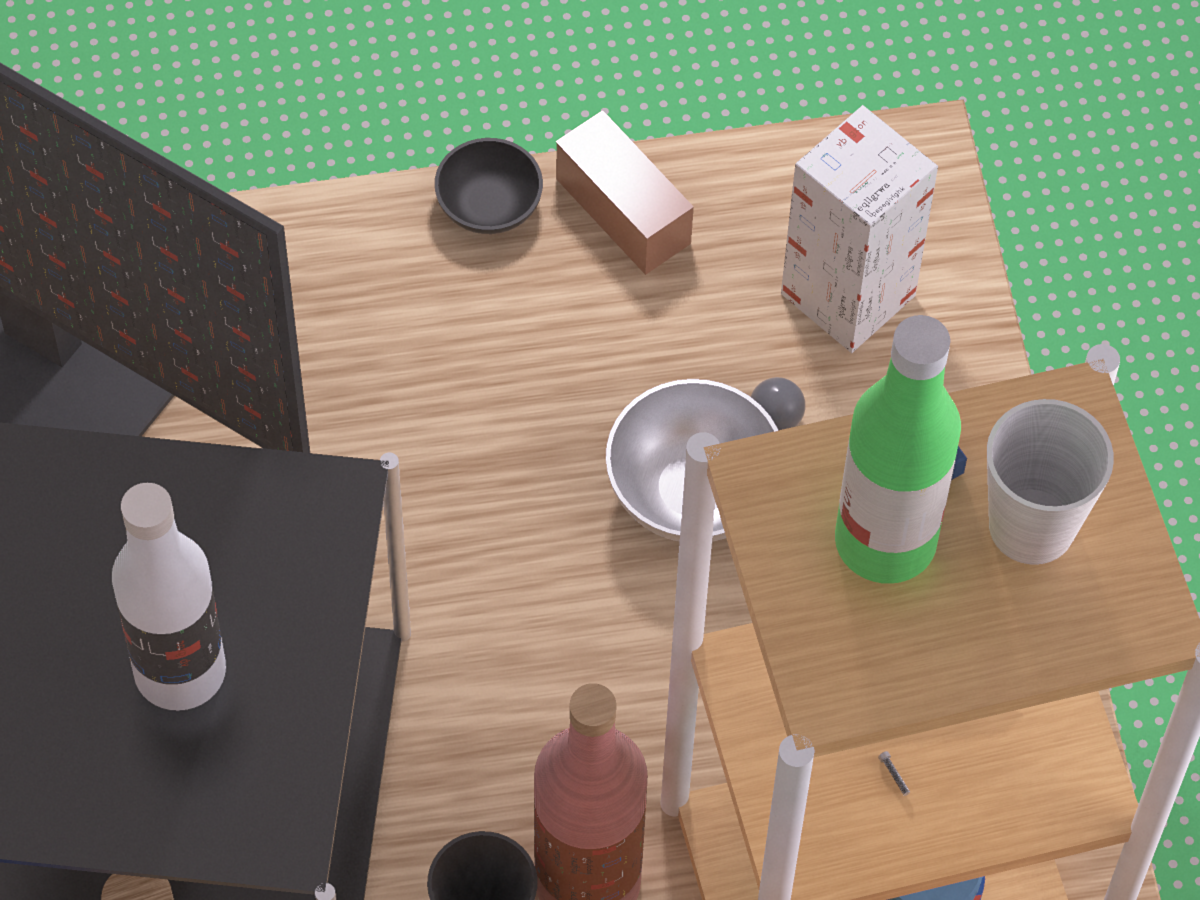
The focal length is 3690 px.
The real-world distance between the surface at (278, 810) and the bowl at (488, 185) is approximately 71 cm.
From the camera's viewpoint, the closer of the bowl at (488, 185) and the bolt at (893, 772) is the bolt.
The camera is separated from the surface at (824, 112) by 375 cm.
From the viewpoint of this photo, the box at (857, 228) is 269 cm away.
